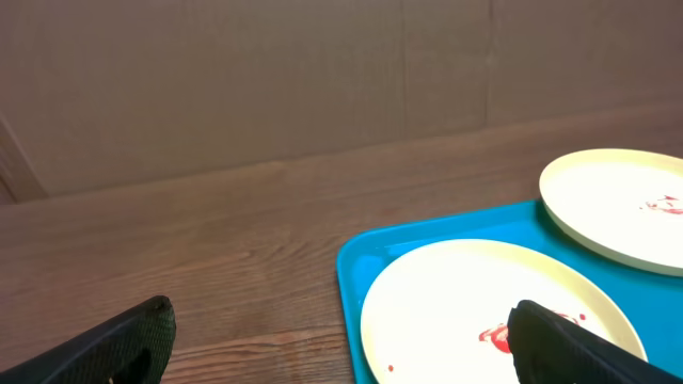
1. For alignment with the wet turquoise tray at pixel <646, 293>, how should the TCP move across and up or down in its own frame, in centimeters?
Right: 24.5cm and down: 12.3cm.
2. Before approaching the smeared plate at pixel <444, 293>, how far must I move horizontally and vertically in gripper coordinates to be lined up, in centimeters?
Right: 8.8cm and down: 13.8cm.
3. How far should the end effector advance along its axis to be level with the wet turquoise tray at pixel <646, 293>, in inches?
5.6in.
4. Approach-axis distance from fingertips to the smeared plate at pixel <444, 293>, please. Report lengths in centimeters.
16.0cm.
